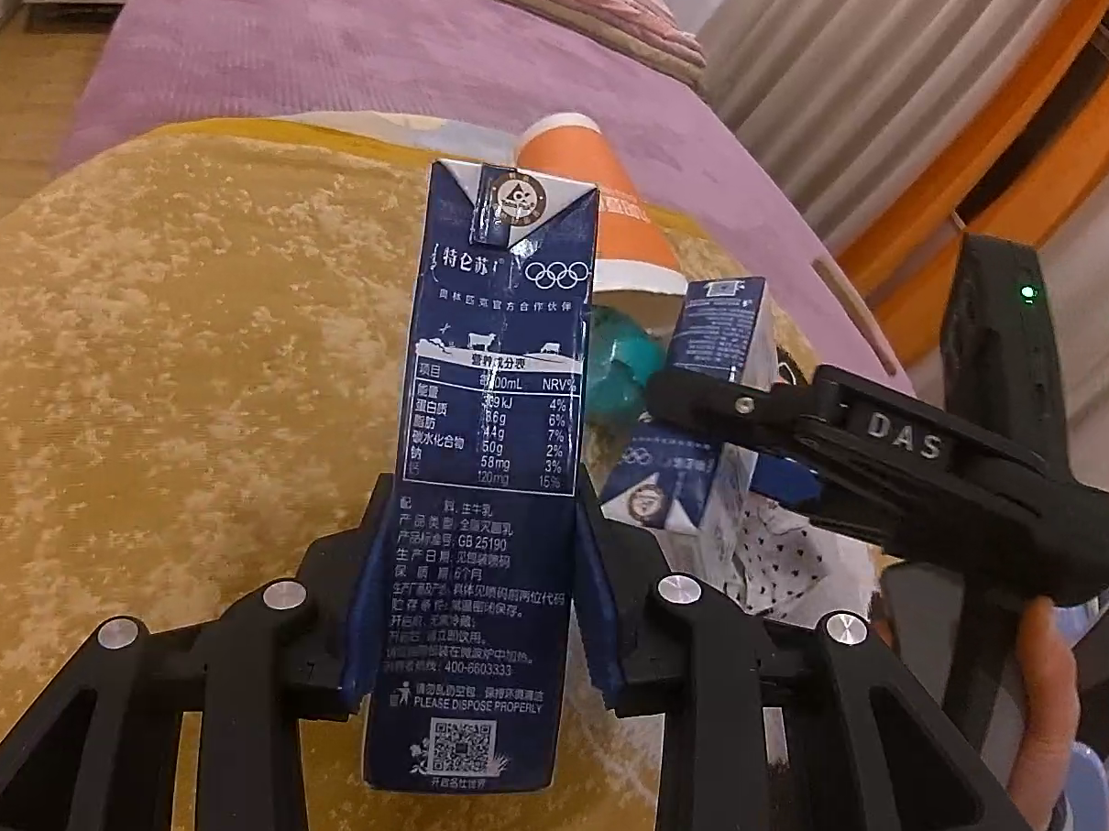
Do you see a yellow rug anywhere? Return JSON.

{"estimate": true}

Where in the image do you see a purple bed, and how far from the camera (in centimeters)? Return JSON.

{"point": [321, 35], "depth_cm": 74.2}

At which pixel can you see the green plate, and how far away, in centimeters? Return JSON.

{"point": null, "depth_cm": null}

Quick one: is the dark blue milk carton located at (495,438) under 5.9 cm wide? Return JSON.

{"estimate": true}

